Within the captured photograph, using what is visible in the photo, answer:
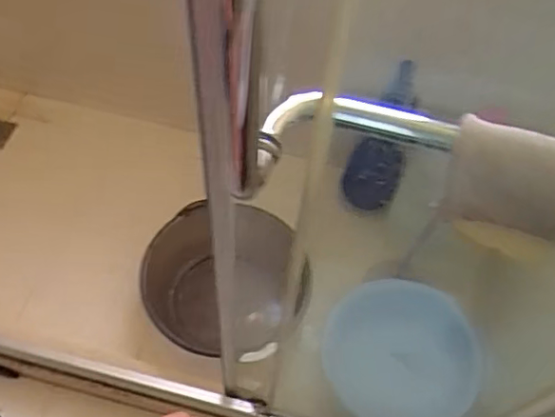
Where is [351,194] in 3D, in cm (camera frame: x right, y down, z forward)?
(17.8, -3.2, 141.3)

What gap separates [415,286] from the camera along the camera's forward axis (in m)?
1.34

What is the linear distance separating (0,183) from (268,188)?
2.881 ft

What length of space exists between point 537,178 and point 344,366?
3.255 ft

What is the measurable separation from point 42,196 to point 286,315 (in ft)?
2.71

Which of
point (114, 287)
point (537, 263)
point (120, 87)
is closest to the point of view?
point (537, 263)

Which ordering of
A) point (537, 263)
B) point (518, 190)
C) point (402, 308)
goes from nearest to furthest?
point (518, 190) → point (537, 263) → point (402, 308)

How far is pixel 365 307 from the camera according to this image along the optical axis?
1385 millimetres

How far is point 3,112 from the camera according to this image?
5.725ft

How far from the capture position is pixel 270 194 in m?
1.32

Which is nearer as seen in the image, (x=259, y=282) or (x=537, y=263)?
(x=537, y=263)

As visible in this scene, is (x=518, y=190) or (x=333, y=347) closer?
(x=518, y=190)

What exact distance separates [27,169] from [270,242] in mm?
818

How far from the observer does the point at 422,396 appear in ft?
4.18

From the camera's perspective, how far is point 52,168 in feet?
5.64

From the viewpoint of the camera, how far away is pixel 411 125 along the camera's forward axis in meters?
0.48

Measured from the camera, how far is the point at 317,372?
134.6 cm

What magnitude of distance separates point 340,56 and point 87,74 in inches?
31.73

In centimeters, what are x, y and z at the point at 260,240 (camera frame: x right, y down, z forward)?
(-4.0, 7.7, 138.3)

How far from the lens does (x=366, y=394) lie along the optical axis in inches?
52.53

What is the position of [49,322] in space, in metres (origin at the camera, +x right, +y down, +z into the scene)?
(-0.575, 0.287, 1.445)

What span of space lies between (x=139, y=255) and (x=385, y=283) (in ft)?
2.09

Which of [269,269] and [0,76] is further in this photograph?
[0,76]
